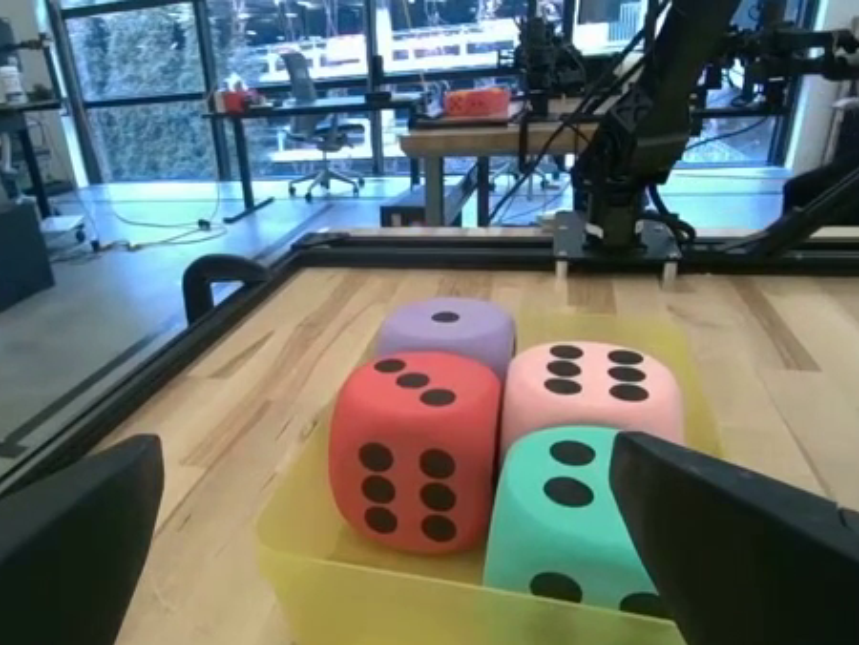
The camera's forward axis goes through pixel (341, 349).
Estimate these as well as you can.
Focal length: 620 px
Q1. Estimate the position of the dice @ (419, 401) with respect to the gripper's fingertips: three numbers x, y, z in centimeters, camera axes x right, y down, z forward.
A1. (2.7, 0.5, 18.3)

